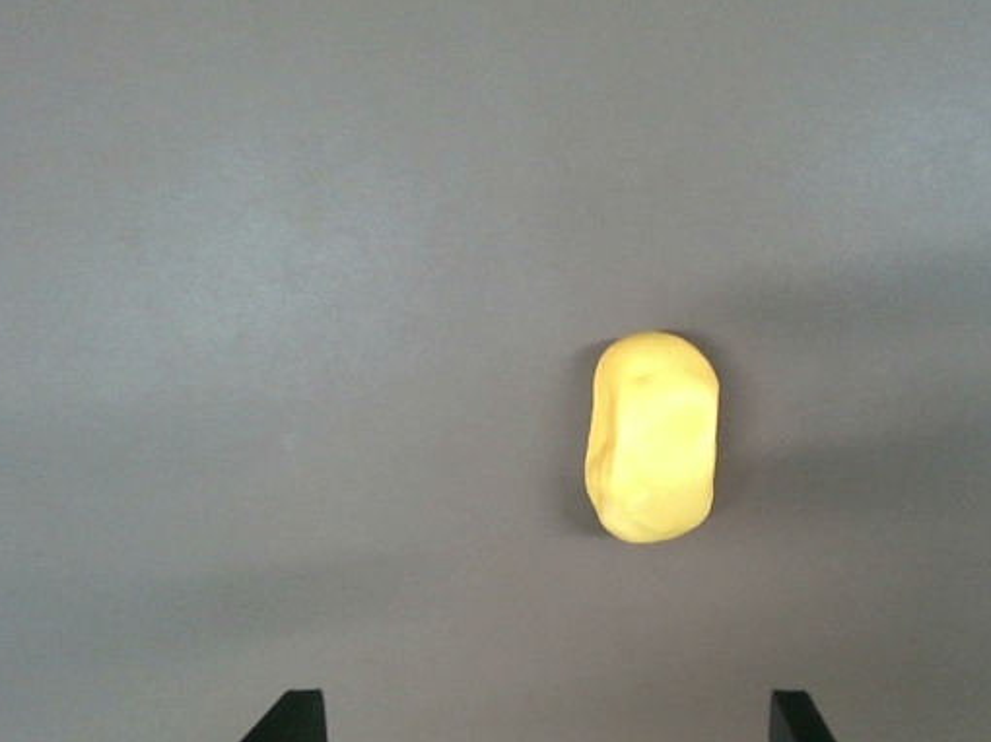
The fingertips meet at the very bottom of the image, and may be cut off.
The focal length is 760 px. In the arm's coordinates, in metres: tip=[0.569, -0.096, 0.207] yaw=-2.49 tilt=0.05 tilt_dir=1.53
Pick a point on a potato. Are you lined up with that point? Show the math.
Potato: pixel (653, 438)
Where the gripper would land: (588, 531)
Offset right in the image: about 0.030 m
Offset up in the image: about 0.050 m
Image right, in the arm's axes = (cos(yaw), sin(yaw)) = (cos(-2.49), sin(-2.49)) = (-0.795, -0.606)
Image up, in the arm's axes = (-sin(yaw), cos(yaw)) = (0.606, -0.795)
Move = offset right * image right + offset up * image up = 0.030 * (-0.795, -0.606) + 0.050 * (0.606, -0.795) = (0.006, -0.058) m
Target = tip + move = (0.569, -0.096) + (0.006, -0.058) = (0.575, -0.154) m
Length of the move = sqrt(0.006^2 + (-0.058)^2) = 0.058 m
Lined up (within 0.02 m)? 0.058 >= 0.02, so no
